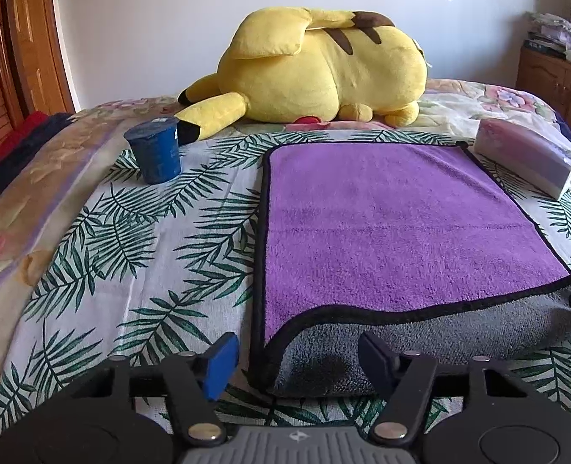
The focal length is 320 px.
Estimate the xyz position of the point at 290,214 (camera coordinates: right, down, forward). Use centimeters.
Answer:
(0.4, -1.5, 26.2)

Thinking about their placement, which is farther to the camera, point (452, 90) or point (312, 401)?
point (452, 90)

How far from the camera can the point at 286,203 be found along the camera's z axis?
0.275 metres

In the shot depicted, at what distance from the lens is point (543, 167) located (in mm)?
295

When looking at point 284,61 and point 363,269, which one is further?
point 284,61

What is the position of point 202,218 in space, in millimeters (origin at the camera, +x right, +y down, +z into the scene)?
(-74, -13, 275)

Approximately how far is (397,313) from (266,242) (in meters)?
0.108

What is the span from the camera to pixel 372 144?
1.234 ft

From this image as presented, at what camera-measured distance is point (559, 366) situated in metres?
0.134

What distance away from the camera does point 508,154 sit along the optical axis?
1.104 feet

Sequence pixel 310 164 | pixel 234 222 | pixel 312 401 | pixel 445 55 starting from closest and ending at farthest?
pixel 312 401
pixel 234 222
pixel 310 164
pixel 445 55

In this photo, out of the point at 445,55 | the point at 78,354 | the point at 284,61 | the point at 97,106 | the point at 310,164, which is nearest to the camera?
the point at 78,354

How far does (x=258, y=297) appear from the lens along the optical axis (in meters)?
0.192

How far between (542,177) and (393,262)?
0.282 m

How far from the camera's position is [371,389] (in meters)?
0.136

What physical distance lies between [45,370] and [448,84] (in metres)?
0.953

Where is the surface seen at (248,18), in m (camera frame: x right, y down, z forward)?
(-0.061, -0.342, 0.415)

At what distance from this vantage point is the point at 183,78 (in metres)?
1.330

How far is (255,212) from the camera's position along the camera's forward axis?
0.276 meters

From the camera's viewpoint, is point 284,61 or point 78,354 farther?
point 284,61

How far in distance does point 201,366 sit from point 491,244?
9.61 inches

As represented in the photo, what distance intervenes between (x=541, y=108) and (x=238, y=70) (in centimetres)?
84.2

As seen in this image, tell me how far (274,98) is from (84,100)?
1454 millimetres
